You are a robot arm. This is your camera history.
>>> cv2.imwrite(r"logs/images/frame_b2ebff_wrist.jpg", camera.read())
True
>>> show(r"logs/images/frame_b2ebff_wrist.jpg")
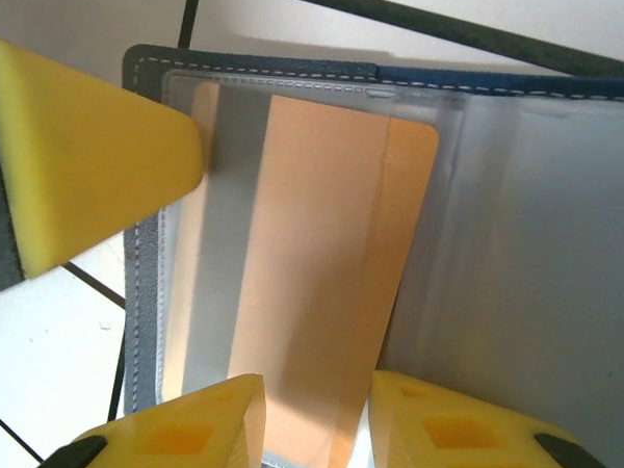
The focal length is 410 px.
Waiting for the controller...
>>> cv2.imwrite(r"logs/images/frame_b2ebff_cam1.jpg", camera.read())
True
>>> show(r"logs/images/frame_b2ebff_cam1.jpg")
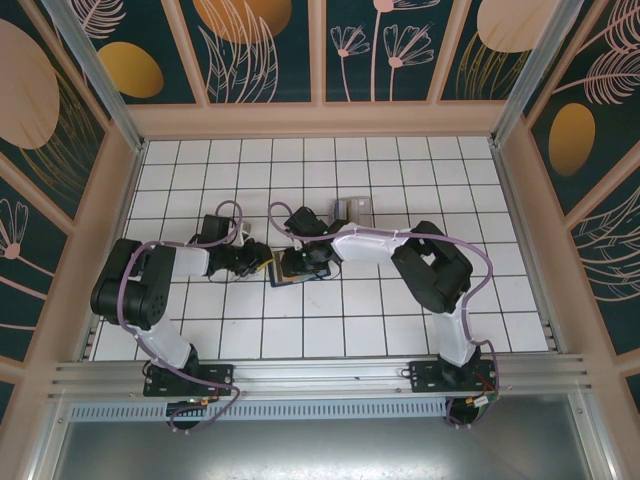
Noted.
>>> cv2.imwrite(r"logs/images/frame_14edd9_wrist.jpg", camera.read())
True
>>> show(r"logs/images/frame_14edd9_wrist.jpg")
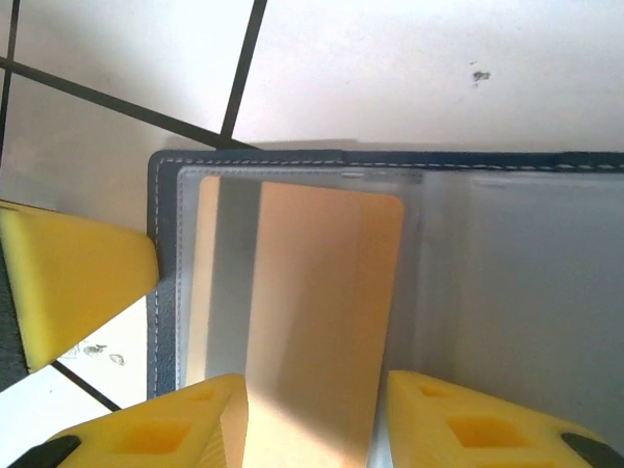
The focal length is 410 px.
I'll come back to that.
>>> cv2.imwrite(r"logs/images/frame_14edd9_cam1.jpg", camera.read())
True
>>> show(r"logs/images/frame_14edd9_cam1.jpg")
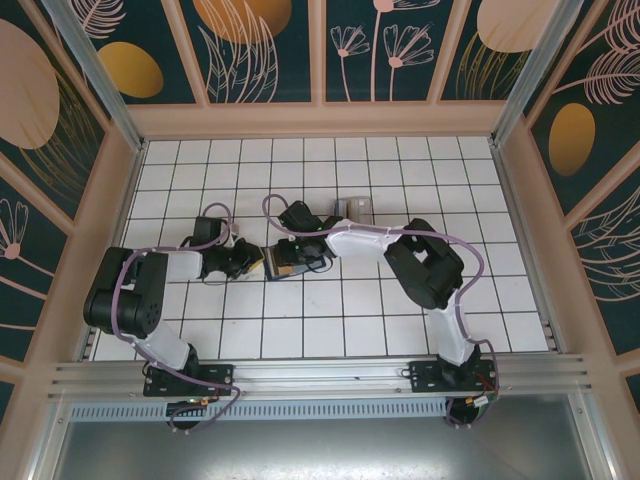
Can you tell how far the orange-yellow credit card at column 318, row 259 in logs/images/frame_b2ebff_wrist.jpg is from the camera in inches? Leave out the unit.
3.7
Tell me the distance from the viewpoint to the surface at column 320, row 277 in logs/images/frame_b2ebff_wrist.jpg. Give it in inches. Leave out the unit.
3.7
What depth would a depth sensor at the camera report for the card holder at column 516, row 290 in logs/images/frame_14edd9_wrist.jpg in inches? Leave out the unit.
3.4
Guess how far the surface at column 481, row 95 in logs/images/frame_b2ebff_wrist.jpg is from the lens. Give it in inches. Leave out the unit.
3.1
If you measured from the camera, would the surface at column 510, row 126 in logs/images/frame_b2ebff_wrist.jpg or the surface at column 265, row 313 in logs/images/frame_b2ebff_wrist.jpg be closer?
surface at column 510, row 126 in logs/images/frame_b2ebff_wrist.jpg
